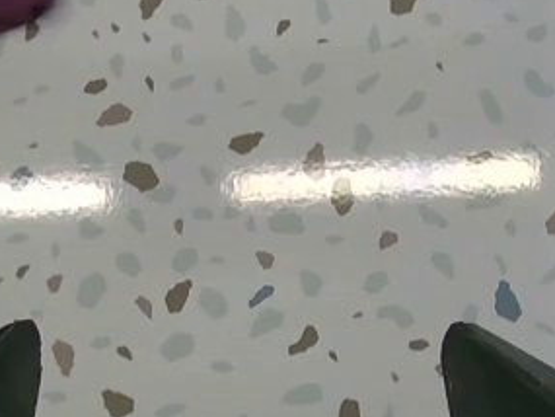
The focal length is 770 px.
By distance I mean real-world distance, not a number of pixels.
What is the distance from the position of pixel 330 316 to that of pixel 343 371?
0.030 meters

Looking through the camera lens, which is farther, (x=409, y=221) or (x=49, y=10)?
(x=49, y=10)

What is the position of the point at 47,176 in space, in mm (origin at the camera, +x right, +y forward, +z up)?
(-132, 435, 18)

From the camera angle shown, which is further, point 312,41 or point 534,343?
point 312,41

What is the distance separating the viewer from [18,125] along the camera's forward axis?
439mm

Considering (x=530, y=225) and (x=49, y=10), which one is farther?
(x=49, y=10)

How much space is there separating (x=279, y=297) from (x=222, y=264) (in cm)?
3.6

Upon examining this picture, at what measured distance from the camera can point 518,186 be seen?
41.2 cm

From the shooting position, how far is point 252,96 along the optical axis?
429 millimetres

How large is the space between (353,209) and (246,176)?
0.201ft

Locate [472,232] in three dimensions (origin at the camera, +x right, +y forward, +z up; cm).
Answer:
(10.3, 41.1, -1.3)

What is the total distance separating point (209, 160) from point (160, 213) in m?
0.040

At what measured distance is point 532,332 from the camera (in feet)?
1.324

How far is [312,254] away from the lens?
1.369ft

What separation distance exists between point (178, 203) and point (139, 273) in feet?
0.147

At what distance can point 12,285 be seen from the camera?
16.94 inches

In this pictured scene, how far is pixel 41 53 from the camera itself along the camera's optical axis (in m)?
0.442

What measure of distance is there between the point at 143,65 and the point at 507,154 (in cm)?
20.6

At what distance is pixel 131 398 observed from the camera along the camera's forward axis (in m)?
0.418

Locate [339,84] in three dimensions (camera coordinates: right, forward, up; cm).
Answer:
(3.4, 42.5, 6.7)

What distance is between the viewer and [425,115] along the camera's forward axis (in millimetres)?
419
